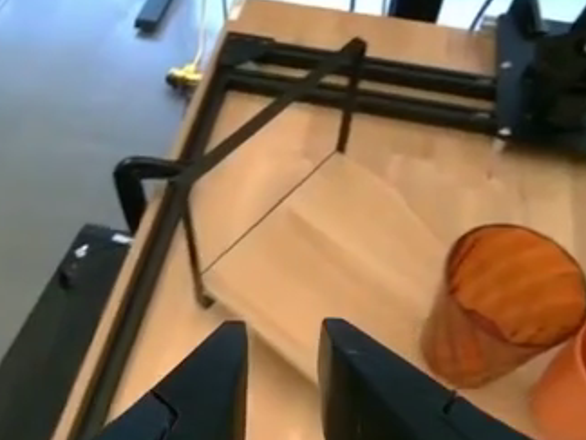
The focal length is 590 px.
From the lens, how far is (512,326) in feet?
1.48

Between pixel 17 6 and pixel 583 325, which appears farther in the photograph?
pixel 17 6

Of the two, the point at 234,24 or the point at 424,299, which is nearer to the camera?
the point at 424,299

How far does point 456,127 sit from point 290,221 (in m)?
0.25

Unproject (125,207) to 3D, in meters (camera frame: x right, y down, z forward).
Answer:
(-0.181, -0.013, 0.615)

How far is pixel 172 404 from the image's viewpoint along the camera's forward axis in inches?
2.65

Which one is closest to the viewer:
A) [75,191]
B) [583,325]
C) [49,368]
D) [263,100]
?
[583,325]

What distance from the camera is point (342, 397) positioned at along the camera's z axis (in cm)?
8.8

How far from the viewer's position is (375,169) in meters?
0.64

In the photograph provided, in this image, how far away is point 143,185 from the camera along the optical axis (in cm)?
61.4

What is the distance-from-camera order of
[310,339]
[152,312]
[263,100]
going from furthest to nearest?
[263,100], [152,312], [310,339]

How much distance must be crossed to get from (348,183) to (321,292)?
4.84 inches

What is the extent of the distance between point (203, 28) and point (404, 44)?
145.2cm

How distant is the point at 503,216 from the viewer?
2.016 feet

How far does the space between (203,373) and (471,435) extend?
34 millimetres

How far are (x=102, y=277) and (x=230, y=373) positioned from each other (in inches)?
34.86

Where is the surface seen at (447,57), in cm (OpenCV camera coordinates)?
(18.5, -19.7, 74.2)

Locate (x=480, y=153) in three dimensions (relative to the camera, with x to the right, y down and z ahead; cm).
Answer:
(20.0, -7.2, 66.3)

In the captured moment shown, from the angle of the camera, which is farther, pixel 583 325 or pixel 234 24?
pixel 234 24

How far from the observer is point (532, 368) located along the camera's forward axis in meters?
0.48

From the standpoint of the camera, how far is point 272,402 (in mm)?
488

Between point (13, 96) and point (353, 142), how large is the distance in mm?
1550

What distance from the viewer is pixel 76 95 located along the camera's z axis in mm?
1837
